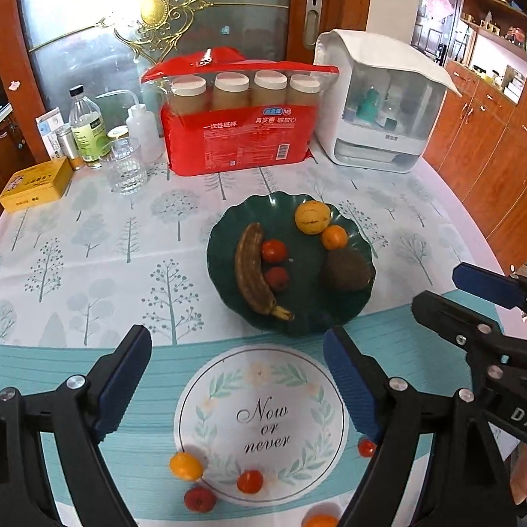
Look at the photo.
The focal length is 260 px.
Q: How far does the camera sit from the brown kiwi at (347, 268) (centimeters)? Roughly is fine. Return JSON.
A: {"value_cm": 31}
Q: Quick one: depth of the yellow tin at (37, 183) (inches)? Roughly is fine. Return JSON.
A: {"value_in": 17}
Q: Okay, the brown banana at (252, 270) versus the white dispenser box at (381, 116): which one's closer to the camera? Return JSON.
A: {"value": "brown banana"}
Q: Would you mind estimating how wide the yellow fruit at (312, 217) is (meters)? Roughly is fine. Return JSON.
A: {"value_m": 0.05}
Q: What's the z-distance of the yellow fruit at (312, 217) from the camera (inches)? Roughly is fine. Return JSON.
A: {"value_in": 14}
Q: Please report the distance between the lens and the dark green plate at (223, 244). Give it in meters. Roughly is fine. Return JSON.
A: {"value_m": 0.37}
